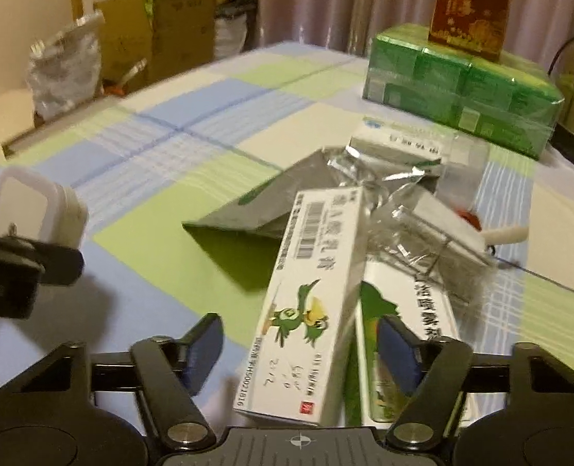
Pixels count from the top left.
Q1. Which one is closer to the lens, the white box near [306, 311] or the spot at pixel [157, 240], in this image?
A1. white box near [306, 311]

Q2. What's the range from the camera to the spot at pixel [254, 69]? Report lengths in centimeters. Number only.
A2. 56

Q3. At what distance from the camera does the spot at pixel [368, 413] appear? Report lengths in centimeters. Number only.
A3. 14

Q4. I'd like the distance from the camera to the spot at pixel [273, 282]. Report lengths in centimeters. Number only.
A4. 18

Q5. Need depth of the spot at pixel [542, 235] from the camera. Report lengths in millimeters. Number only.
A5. 299

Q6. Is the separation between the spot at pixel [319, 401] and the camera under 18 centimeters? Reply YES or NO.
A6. YES

